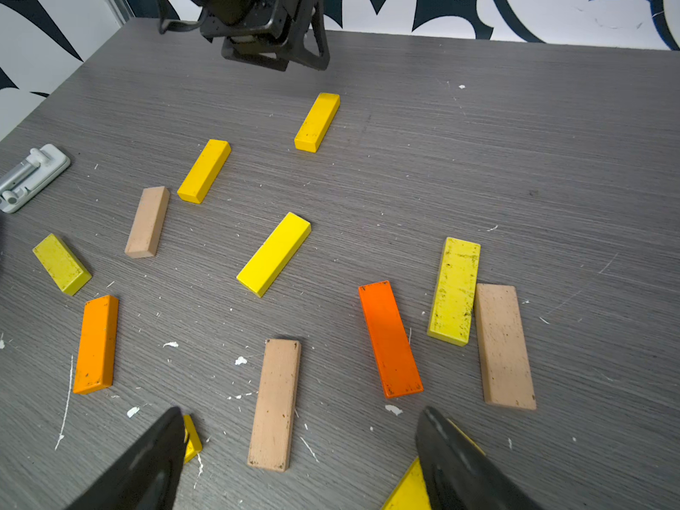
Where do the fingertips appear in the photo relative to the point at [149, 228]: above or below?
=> below
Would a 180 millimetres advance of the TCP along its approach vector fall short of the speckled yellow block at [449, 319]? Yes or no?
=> no
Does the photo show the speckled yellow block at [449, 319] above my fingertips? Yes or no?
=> yes
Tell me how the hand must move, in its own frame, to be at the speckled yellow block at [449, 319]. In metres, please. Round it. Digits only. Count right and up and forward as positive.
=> [0.12, -0.06, 0.13]
